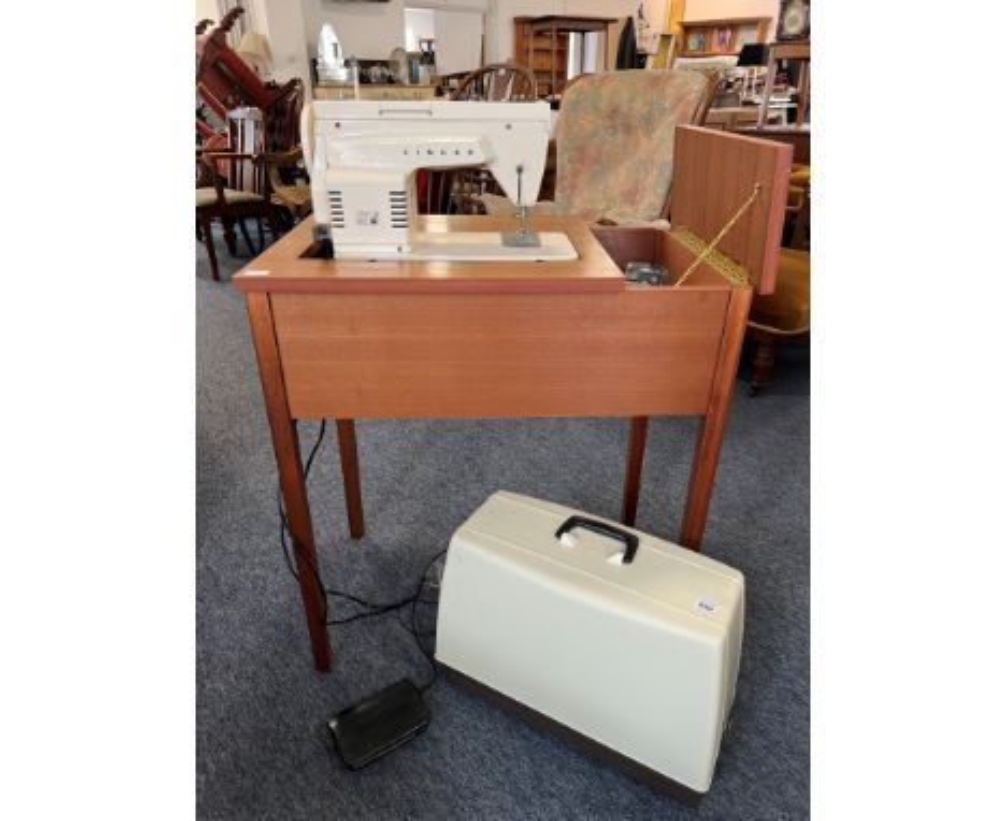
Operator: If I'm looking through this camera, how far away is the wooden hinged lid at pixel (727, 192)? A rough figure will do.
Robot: approximately 117 centimetres
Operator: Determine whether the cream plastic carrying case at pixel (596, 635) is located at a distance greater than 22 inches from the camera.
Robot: yes
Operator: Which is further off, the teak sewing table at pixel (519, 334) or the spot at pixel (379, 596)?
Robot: the spot at pixel (379, 596)
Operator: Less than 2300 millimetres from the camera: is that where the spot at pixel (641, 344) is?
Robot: yes
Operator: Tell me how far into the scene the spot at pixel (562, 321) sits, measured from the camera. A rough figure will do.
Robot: approximately 105 centimetres
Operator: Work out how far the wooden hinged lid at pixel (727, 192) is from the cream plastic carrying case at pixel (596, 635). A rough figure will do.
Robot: approximately 68 centimetres
